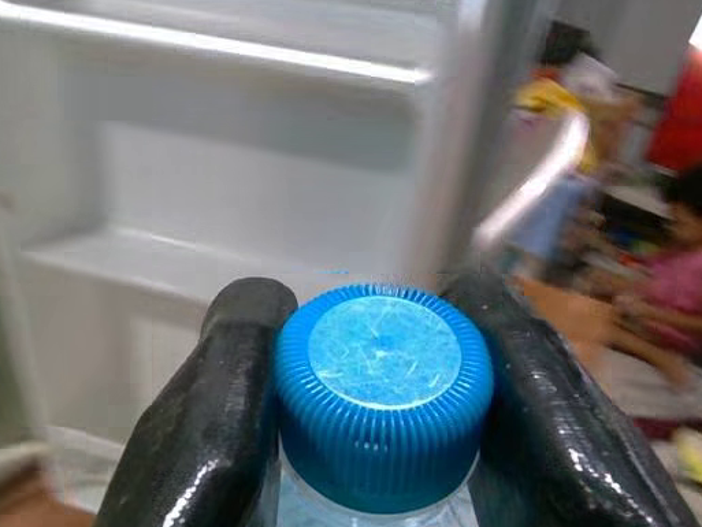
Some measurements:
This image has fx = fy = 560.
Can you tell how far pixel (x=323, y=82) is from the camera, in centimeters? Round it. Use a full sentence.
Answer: From the lens, pixel (x=323, y=82) is about 39 cm away.
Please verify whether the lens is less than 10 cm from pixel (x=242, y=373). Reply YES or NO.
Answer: YES.
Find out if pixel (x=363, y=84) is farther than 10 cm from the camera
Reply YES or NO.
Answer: YES.
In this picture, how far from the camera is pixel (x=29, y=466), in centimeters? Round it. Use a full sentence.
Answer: The range from the camera to pixel (x=29, y=466) is 70 cm.
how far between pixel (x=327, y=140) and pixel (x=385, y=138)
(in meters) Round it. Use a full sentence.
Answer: The 3D distance between pixel (x=327, y=140) and pixel (x=385, y=138) comes to 0.04 m.
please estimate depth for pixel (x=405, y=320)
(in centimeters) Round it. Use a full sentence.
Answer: In camera coordinates, pixel (x=405, y=320) has a depth of 8 cm.
